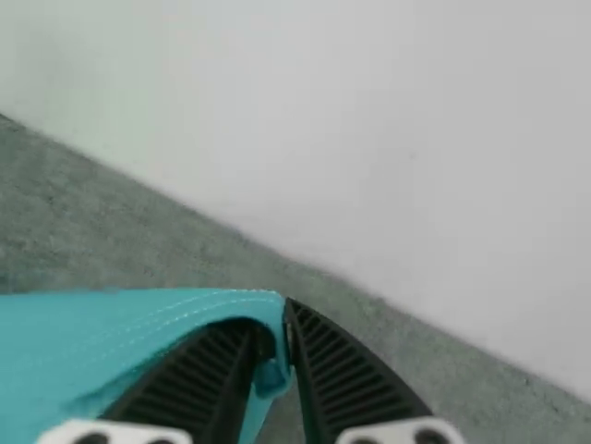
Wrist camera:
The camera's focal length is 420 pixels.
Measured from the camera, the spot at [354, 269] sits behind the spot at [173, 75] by 9 cm.
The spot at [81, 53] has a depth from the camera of 28 cm.
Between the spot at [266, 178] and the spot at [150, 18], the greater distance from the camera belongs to the spot at [266, 178].
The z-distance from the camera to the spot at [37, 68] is 29 cm.
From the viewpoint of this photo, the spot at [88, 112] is 31 cm away.
